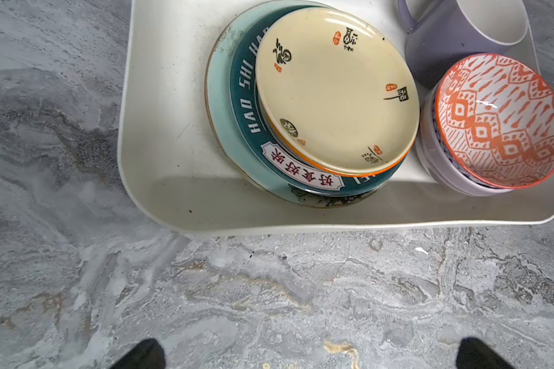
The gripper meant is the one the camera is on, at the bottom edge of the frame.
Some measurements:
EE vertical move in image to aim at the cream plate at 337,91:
Up
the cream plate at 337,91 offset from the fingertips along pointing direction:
9.0in
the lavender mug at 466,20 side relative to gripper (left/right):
Right
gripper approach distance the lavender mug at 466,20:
9.7in
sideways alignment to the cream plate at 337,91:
Right by 1.0in
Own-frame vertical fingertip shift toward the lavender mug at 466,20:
Up
